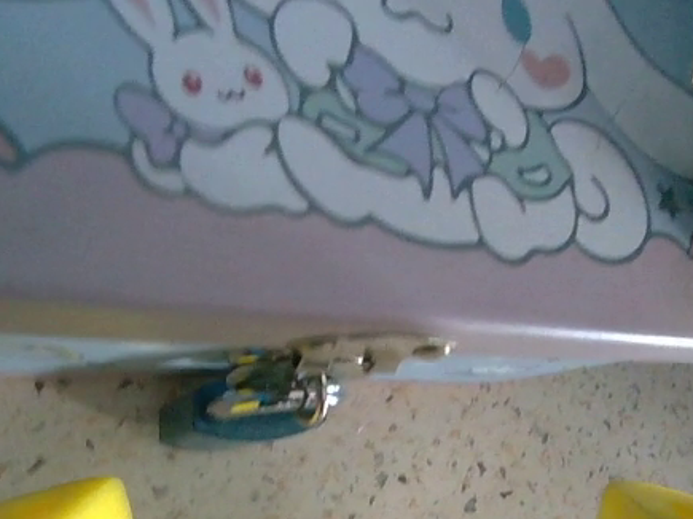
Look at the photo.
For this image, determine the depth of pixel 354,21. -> Maybe 7.3 centimetres.
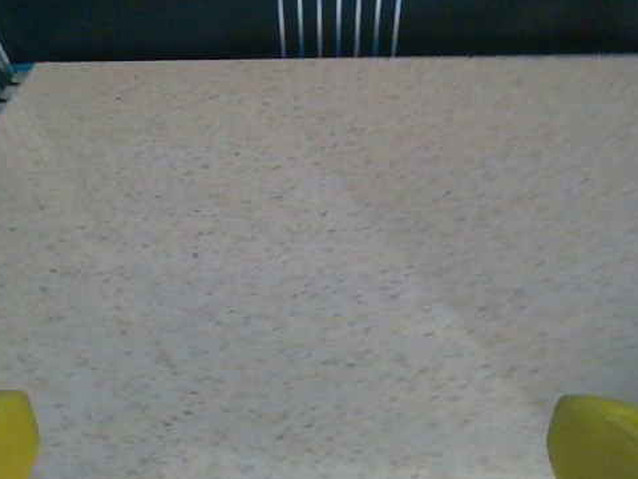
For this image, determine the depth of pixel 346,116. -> Maybe 44.7 centimetres.
